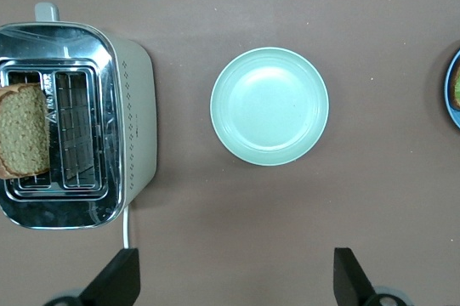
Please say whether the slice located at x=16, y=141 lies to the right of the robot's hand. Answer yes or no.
no

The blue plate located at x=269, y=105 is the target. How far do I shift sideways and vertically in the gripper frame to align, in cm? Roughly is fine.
3 cm to the right; 7 cm up

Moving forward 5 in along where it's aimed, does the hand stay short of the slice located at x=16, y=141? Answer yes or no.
yes

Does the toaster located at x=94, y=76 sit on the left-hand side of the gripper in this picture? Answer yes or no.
yes

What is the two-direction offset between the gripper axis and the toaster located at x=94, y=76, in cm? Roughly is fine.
18 cm to the left; 11 cm up

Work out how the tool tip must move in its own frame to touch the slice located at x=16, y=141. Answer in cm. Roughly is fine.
26 cm to the left; 3 cm up; 20 cm forward

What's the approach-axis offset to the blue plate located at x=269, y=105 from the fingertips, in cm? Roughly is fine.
41 cm

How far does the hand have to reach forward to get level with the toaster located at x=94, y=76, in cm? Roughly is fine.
23 cm

